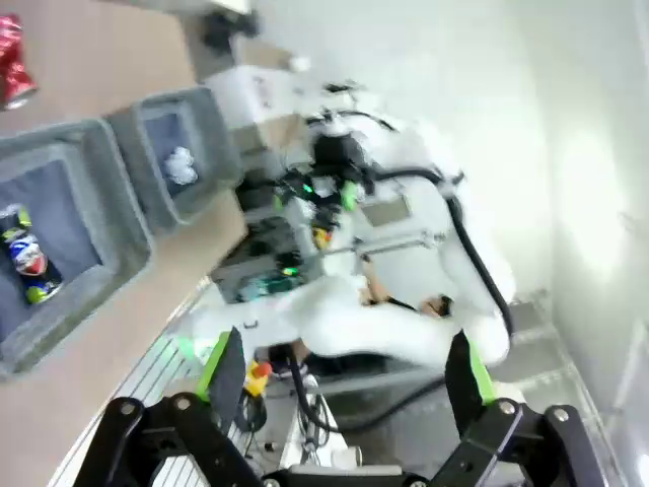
<question>distance camera the point at (524, 278)</question>
<answer>approx. 354 cm</answer>
<question>distance camera the point at (578, 225)</question>
<answer>approx. 252 cm</answer>
<question>distance camera the point at (211, 29)</question>
<answer>approx. 240 cm</answer>
<question>distance camera the point at (380, 88)</question>
<answer>approx. 302 cm</answer>
<question>distance camera the point at (478, 113)</question>
<answer>approx. 293 cm</answer>
